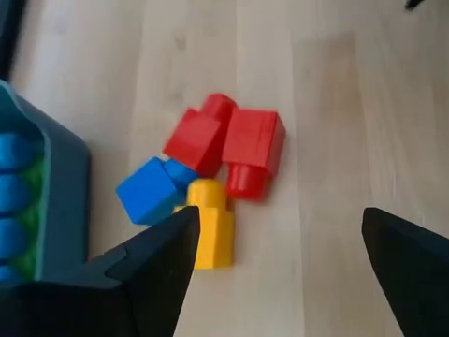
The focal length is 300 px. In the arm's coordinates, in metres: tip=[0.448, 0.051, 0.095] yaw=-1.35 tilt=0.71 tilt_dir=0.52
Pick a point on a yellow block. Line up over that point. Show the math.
Yellow block: at (210, 225)
Spot straight below the gripper: (308, 245)
Gap right in the image ≈ -0.056 m
Gap up in the image ≈ 0.011 m
Image right, in the arm's axes = (cos(yaw), sin(yaw)) = (cos(-1.35), sin(-1.35)) = (0.219, -0.976)
Image up, in the arm's axes = (-sin(yaw), cos(yaw)) = (0.976, 0.219)
Move = gap right × image right + gap up × image up = -0.056 × (0.219, -0.976) + 0.011 × (0.976, 0.219) = (-0.002, 0.057) m
Goal = tip + move = (0.448, 0.051) + (-0.002, 0.057) = (0.446, 0.108) m
Distance to move = √((-0.002)² + 0.057²) = 0.057 m
Lined up before moving (within 0.02 m)? 0.057 ≥ 0.02, so no
